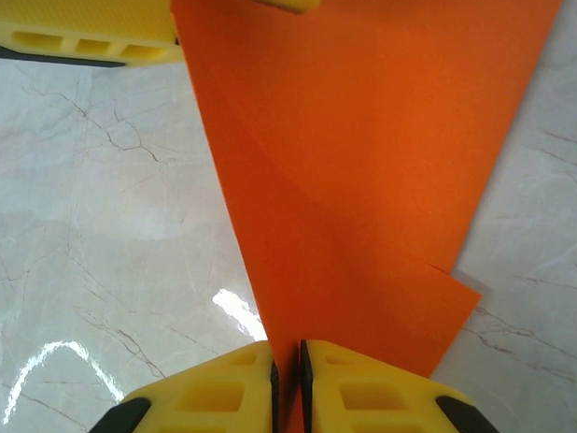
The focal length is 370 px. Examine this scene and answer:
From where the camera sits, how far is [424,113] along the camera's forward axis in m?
0.097

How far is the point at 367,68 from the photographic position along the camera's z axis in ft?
0.345

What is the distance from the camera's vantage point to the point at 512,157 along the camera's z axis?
90 millimetres

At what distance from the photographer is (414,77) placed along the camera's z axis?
9.9cm

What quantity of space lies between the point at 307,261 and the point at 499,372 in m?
0.053

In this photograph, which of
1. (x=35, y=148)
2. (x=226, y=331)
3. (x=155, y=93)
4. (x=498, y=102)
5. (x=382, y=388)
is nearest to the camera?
(x=382, y=388)

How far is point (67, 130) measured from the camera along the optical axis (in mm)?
166

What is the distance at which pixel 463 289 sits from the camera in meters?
0.090

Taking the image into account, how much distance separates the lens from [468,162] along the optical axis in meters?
0.092

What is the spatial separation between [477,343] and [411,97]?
6.5 cm

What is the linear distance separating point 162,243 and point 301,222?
0.057 meters

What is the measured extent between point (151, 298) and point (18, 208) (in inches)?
3.83

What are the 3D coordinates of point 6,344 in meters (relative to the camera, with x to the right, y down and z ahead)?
(-0.129, 0.059, 0.164)

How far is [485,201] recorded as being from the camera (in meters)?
0.091

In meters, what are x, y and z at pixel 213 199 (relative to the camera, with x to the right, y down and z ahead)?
(-0.026, -0.006, 0.126)

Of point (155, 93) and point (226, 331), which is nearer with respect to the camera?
point (226, 331)

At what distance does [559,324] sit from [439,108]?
0.190ft

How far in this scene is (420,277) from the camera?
93mm

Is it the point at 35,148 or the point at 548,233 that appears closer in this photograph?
the point at 548,233

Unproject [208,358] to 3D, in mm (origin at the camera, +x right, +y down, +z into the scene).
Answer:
(-26, 46, 119)

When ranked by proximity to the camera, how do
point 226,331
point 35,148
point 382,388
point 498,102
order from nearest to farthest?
point 382,388 → point 498,102 → point 226,331 → point 35,148

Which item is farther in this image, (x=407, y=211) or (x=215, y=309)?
(x=215, y=309)

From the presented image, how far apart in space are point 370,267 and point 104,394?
11.2 cm
